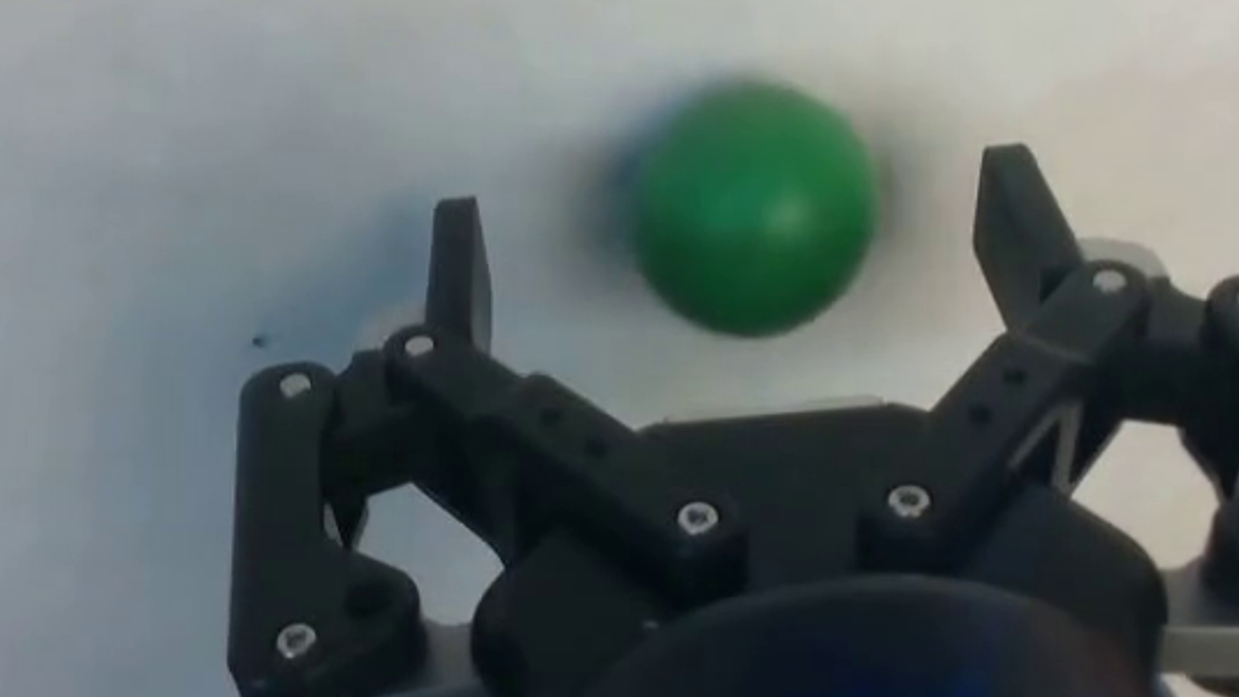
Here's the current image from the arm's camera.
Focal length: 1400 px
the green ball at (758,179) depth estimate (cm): 22.9
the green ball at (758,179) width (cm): 4.0
